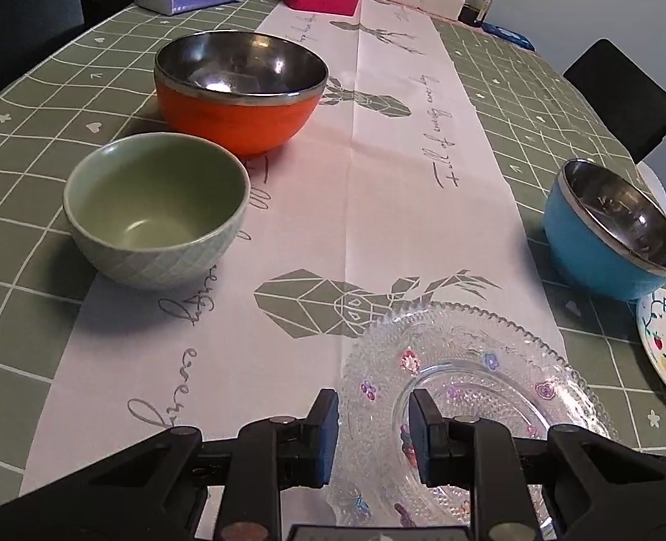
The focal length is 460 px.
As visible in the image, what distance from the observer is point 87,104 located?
0.345 metres

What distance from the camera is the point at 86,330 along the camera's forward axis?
210mm

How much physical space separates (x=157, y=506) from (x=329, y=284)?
21.0 cm

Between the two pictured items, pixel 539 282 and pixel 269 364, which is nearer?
pixel 269 364

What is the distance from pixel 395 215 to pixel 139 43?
0.375 meters

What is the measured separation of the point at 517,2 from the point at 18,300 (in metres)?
1.180

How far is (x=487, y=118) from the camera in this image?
1.707 feet

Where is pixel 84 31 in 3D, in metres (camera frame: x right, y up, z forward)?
(-0.343, 0.324, 0.490)

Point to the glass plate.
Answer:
(476, 368)

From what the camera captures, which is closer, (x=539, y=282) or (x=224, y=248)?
(x=224, y=248)

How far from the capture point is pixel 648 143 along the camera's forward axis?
0.593 metres

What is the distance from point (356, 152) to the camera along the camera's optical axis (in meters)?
0.380

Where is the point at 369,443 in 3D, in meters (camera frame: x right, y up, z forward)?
(0.013, -0.066, 0.165)

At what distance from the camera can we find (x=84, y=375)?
19.4cm

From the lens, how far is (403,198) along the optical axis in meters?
0.350

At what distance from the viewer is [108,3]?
53.3cm

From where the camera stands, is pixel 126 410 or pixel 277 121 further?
pixel 277 121

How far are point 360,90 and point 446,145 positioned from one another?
12.0cm
